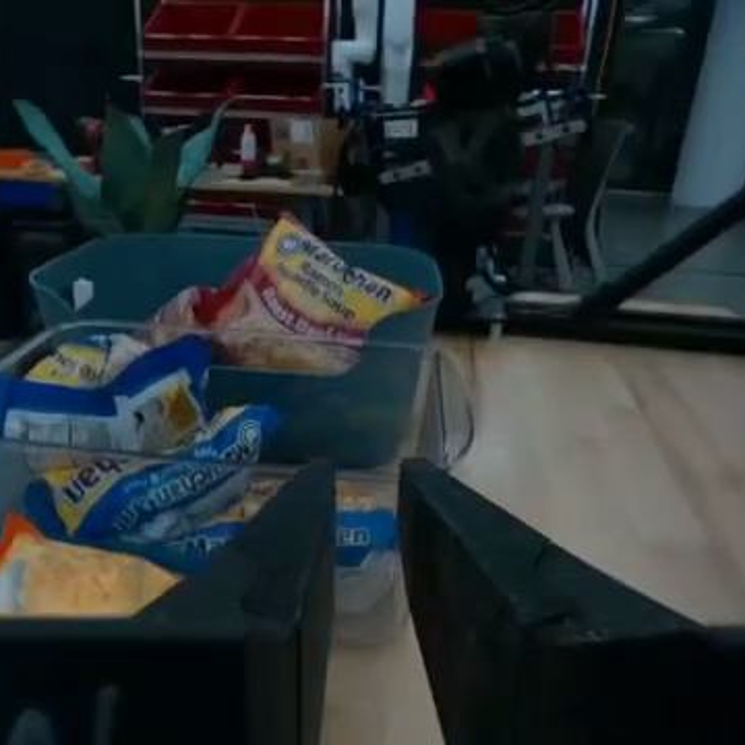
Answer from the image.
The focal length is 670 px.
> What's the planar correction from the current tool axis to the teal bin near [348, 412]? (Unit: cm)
Right 0.9 cm, down 10.2 cm.
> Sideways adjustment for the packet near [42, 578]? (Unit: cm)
Left 10.7 cm.
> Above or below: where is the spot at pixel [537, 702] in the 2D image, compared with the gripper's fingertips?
Below.
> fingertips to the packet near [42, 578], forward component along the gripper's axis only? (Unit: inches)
3.9 in.
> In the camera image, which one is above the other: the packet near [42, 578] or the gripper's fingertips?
The gripper's fingertips.
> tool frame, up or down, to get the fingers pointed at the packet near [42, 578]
Down.
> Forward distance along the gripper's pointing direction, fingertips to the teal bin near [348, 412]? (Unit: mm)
278 mm.
